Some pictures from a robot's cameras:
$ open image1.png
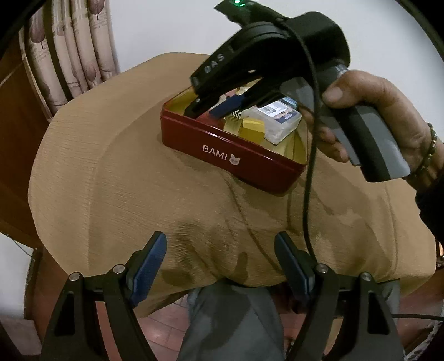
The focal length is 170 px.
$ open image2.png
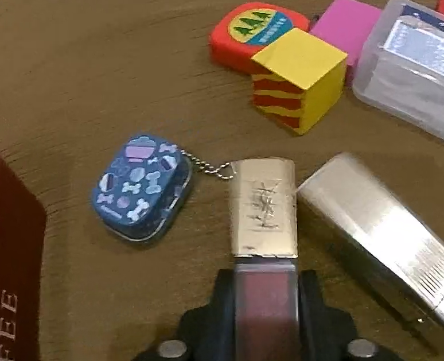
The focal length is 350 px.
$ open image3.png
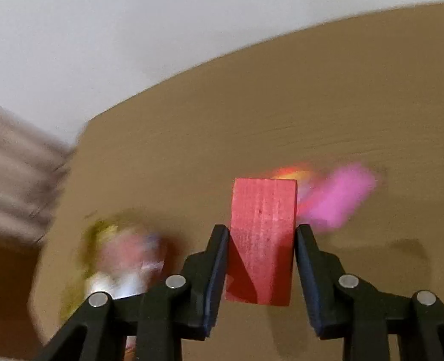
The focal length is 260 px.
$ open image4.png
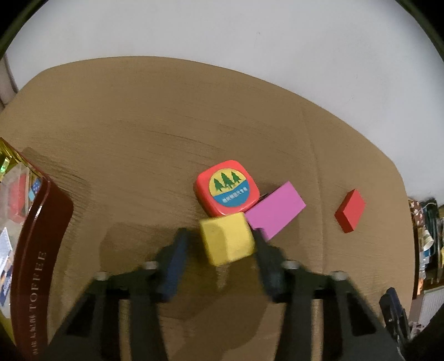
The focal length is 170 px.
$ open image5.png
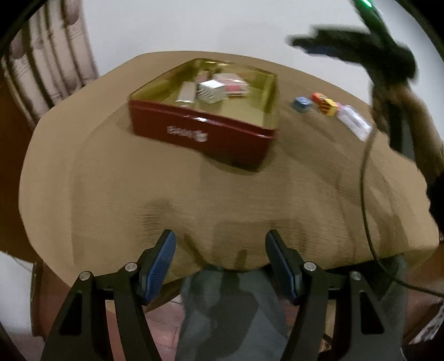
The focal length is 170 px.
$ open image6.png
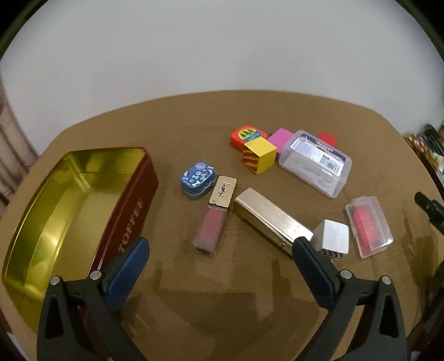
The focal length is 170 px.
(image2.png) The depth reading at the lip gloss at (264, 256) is 0.110 metres.
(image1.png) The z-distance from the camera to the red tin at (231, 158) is 0.186 metres.
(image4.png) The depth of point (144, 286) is 0.063 metres.
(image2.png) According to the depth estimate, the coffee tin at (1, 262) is 0.115 metres from the camera.
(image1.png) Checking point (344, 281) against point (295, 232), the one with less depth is point (344, 281).
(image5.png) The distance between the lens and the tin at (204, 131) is 0.167 metres.
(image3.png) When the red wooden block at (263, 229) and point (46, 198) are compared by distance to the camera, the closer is the red wooden block at (263, 229).
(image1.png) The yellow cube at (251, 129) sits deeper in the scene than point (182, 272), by 0.062 metres.
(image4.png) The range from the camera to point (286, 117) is 0.237 metres.
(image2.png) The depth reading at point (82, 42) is 0.217 metres.
